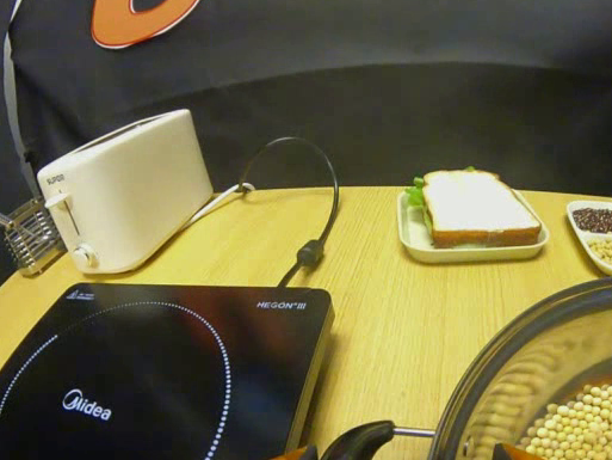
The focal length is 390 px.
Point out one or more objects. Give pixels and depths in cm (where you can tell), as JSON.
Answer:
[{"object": "black cord", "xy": [309, 253]}, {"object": "wooden table", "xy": [384, 335], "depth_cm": 25.3}, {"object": "small wire basket", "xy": [23, 233]}, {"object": "black induction cooktop", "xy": [133, 400], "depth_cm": 17.4}, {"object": "small plate", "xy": [471, 253], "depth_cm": 30.5}]

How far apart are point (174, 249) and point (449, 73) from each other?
439 millimetres

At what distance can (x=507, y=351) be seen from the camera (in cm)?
13.3

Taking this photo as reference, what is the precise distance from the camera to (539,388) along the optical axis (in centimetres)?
14.6

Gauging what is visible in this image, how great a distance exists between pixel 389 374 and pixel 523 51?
1.654ft

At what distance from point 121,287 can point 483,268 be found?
1.017 ft

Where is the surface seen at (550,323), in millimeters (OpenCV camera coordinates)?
(109, 46, 141)

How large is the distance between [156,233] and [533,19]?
58.1cm

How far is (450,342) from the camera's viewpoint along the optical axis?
0.233 metres

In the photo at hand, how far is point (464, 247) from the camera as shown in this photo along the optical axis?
310mm

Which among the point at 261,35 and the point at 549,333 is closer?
the point at 549,333

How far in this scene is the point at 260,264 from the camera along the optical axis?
371 mm

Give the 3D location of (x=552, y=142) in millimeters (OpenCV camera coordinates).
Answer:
(346, -164, 465)

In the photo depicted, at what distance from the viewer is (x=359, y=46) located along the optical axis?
489 millimetres

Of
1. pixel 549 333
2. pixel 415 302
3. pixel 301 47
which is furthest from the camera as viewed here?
pixel 301 47

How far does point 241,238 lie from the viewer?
0.434 meters

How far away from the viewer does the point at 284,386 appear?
172 mm

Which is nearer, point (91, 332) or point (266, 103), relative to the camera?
point (91, 332)
